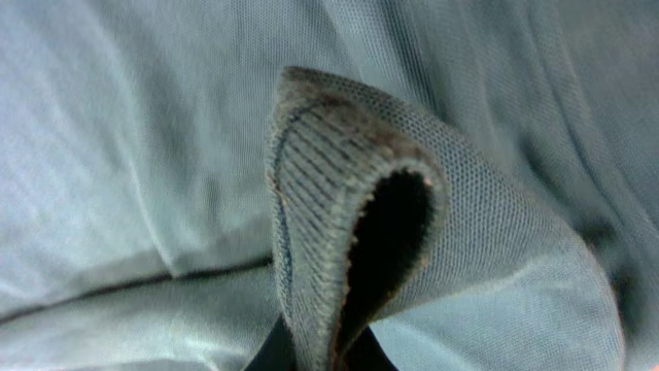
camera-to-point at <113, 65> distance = 0.162 m.
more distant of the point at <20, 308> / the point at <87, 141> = The point at <20, 308>.
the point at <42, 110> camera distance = 0.188 m.
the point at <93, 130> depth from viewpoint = 0.183 m.
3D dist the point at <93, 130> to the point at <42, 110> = 0.035 m.
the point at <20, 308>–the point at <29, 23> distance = 0.246 m.
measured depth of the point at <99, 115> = 0.177 m.
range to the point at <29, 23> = 0.166 m.
